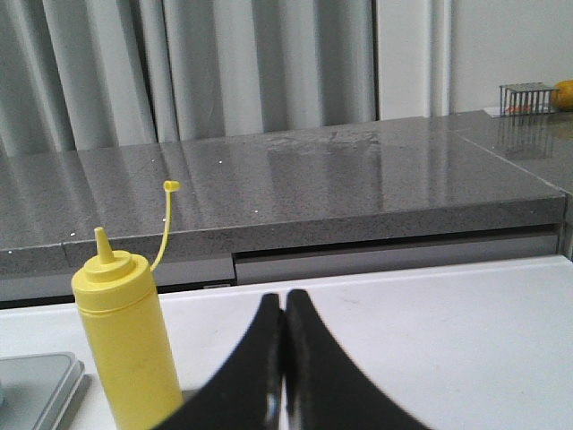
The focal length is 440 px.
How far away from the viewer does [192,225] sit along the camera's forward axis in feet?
2.015

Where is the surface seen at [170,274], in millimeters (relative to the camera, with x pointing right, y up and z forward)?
(-164, -101, 640)

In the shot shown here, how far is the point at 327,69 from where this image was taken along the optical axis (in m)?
1.134

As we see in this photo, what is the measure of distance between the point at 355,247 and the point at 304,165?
0.253m

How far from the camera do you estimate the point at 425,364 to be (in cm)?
45.7

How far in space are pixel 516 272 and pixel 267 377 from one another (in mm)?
611

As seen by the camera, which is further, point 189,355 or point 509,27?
point 509,27

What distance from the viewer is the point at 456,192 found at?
0.633 m

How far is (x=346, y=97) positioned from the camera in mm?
1169

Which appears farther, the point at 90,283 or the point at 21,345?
the point at 21,345

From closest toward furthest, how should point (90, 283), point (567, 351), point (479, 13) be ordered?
point (90, 283)
point (567, 351)
point (479, 13)

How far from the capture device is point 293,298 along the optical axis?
0.108 metres

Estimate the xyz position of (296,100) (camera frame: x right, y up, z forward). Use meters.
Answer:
(0.035, 0.278, 1.182)

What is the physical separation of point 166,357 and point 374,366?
0.211m

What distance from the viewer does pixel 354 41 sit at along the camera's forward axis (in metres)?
1.105

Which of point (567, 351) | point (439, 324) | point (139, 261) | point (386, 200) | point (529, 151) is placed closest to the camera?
point (139, 261)

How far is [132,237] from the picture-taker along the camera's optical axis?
601 millimetres

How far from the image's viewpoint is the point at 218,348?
1.691 feet

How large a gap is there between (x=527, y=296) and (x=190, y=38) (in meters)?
0.936

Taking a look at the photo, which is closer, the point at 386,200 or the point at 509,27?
the point at 386,200

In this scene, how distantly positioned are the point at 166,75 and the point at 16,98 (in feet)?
1.333

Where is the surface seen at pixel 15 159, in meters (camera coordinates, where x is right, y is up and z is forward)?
(-0.691, 0.115, 1.146)

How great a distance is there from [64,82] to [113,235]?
0.700 m
